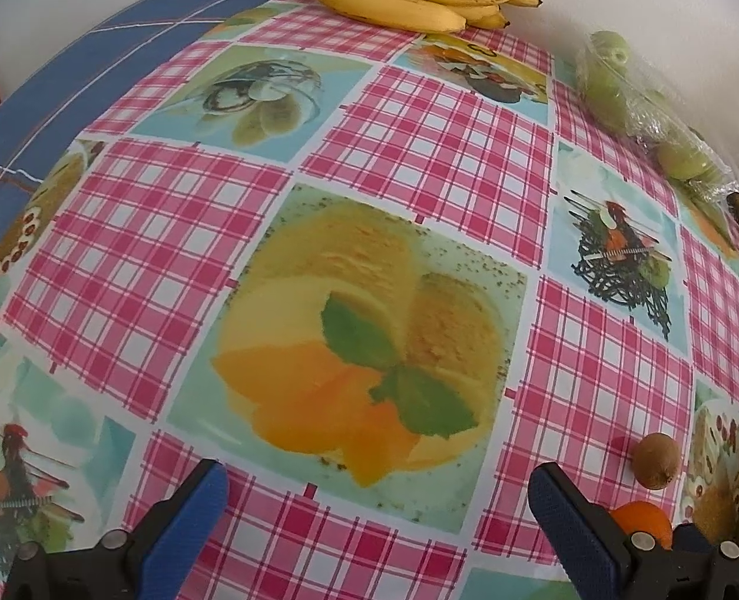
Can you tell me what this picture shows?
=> A robot gripper reaches over a table covered with a pink and white checked, food-printed cloth, with bananas, bagged green fruit, a kiwi and an orange fruit around the edges.
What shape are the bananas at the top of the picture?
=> Long and curved
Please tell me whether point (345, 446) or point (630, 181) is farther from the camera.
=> point (630, 181)
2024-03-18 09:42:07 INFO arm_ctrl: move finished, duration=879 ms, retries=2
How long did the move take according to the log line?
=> 879 ms
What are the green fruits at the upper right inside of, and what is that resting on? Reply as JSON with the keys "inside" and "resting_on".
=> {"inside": "clear plastic bag", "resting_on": "tablecloth"}
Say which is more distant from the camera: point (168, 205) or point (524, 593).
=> Point (168, 205) is more distant.
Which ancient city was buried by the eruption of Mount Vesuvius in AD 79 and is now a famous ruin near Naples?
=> Pompeii
